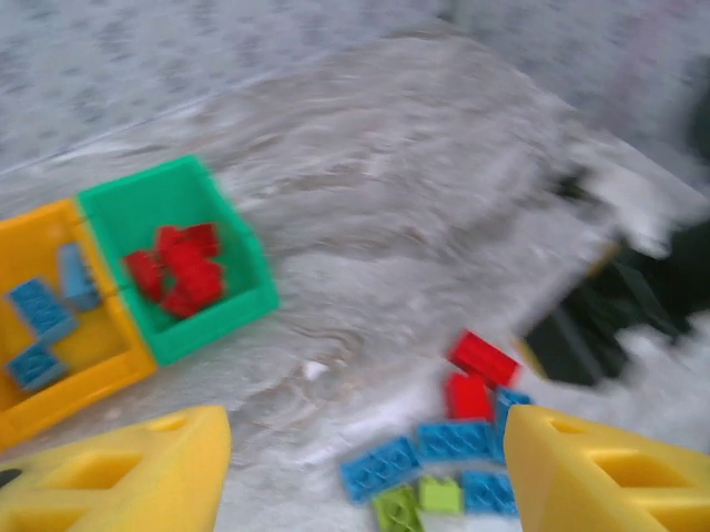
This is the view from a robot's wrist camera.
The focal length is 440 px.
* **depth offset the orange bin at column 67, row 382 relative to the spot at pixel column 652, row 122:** -32.2 centimetres
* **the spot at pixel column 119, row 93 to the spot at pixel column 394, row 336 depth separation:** 10.7 centimetres
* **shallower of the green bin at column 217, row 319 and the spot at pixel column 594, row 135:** The green bin at column 217, row 319
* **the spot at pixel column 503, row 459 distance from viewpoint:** 37.1 centimetres
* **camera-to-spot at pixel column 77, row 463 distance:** 6.8 centimetres
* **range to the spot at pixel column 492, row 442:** 37.4 centimetres
